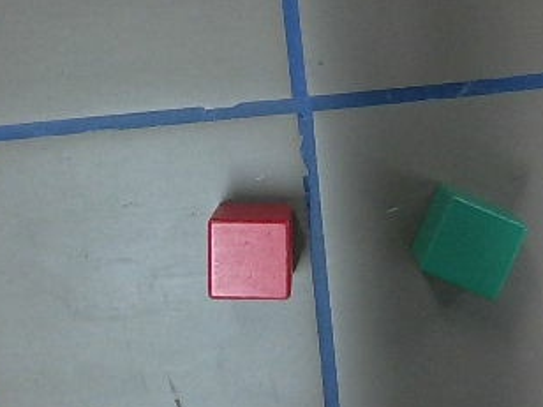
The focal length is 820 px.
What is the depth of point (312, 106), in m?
0.525
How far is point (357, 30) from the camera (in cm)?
51.8
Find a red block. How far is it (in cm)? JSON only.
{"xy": [249, 233], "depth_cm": 48.0}
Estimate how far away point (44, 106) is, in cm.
52.8
